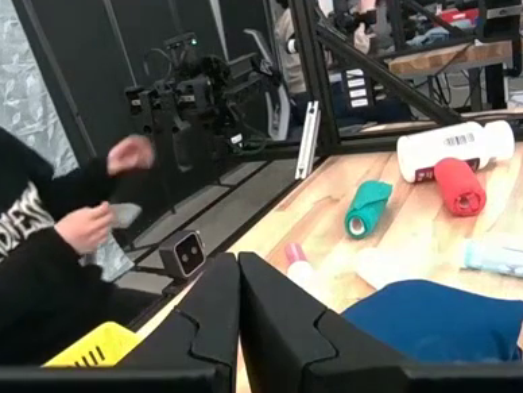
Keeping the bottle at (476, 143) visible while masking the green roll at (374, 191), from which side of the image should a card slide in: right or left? Left
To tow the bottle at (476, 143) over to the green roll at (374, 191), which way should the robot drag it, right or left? Left
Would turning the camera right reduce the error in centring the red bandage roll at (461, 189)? Yes
